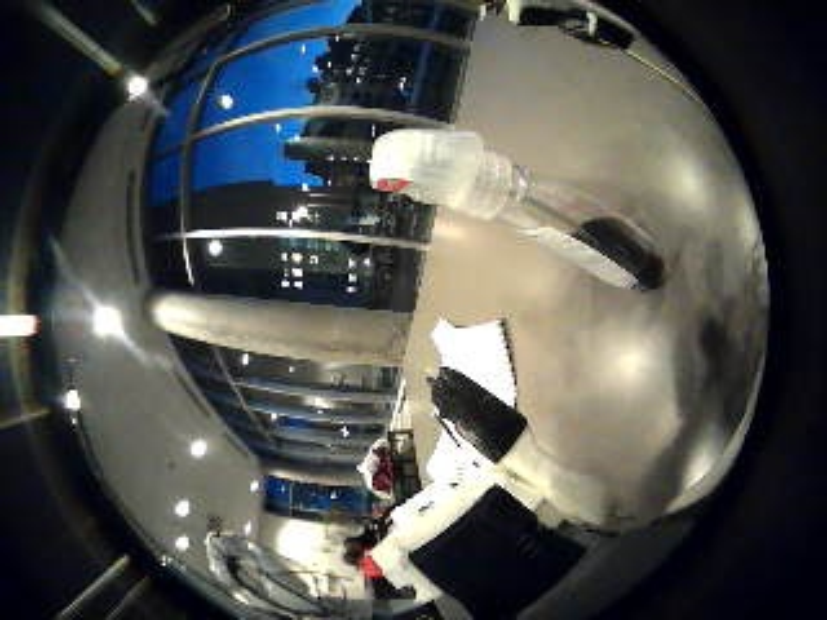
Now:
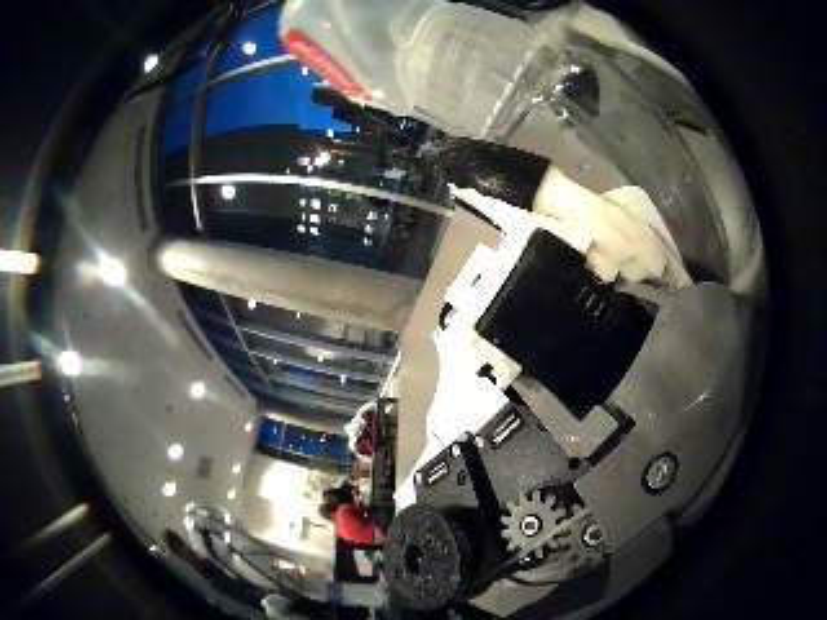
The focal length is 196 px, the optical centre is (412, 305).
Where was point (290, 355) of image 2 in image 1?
[290, 407]
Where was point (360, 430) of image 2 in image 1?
[375, 466]
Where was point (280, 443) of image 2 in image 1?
[289, 501]
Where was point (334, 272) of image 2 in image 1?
[328, 315]
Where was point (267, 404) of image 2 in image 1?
[271, 462]
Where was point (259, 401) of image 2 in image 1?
[262, 460]
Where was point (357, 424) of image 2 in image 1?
[371, 461]
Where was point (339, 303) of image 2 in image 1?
[337, 343]
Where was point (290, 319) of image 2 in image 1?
[285, 371]
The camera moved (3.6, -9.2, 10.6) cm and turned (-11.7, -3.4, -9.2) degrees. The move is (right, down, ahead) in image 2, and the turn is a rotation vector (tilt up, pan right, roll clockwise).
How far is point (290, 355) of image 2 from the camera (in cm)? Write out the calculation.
Match in image 1: (290, 407)
Lens distortion: too large to triangulate
Depth by eye ≈ 390.5 cm
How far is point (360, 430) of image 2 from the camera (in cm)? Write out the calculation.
Match in image 1: (375, 466)
Lens distortion: too large to triangulate
Depth by eye ≈ 157.6 cm
